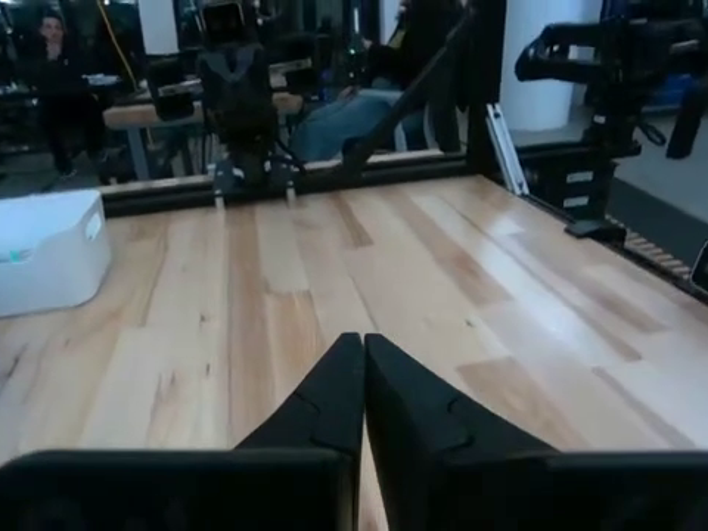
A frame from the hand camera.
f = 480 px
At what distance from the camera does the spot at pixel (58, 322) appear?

~43.0 centimeters

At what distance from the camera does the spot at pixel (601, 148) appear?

~81.2 centimeters

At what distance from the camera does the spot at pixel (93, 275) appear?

~47.3 centimeters

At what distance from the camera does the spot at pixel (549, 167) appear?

~80.1 centimeters

